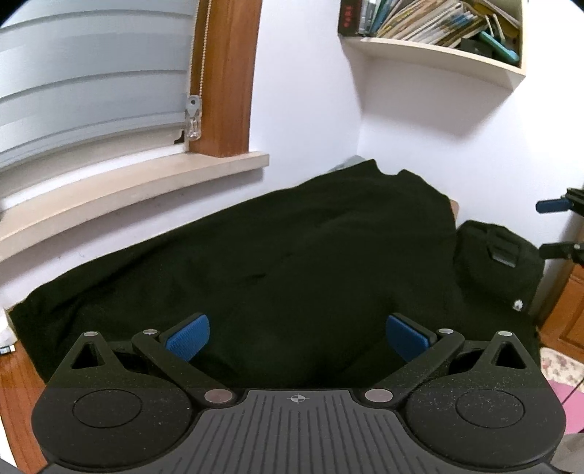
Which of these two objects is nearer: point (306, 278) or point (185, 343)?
point (185, 343)

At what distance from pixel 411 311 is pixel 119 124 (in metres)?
0.526

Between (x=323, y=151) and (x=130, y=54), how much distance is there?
23.31 inches

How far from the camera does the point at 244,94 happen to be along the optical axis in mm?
445

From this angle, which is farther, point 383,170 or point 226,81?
point 383,170

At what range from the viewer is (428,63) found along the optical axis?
632 millimetres

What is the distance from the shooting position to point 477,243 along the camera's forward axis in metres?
0.718

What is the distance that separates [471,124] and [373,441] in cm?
94.6

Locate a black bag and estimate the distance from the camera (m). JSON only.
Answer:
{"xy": [500, 265], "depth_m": 0.662}

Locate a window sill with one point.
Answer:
(138, 186)

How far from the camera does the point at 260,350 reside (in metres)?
0.253

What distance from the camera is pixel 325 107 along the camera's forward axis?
0.698 metres

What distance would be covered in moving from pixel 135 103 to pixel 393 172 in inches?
33.49

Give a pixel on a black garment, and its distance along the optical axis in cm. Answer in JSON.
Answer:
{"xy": [263, 263], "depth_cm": 37.8}

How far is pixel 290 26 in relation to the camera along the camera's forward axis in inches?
18.77

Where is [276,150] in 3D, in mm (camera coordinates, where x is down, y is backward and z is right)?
(-229, -611, -50)

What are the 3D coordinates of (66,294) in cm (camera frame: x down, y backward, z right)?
(5.6, -23.4, -27.5)

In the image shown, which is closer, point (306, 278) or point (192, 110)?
point (306, 278)

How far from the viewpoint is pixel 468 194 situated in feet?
2.576

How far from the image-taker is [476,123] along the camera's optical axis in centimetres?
66.8
